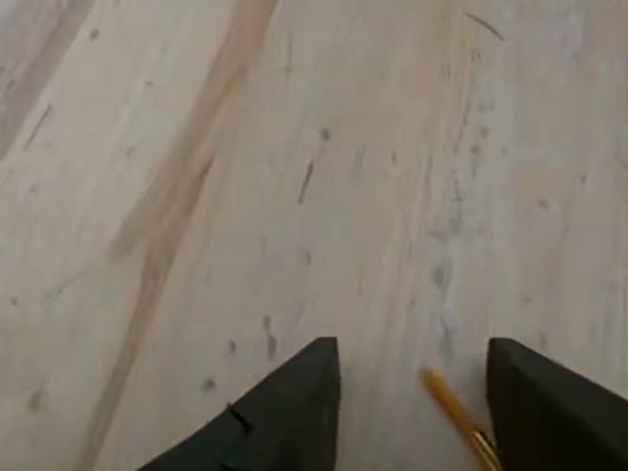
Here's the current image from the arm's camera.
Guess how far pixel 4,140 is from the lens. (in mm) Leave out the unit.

116

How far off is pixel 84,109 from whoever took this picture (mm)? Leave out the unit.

119

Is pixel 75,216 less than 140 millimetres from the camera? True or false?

True

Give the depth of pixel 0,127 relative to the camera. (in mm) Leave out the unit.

117

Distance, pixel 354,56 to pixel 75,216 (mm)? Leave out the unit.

63

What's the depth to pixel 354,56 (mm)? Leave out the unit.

122

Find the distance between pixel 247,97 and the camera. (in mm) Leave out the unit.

118

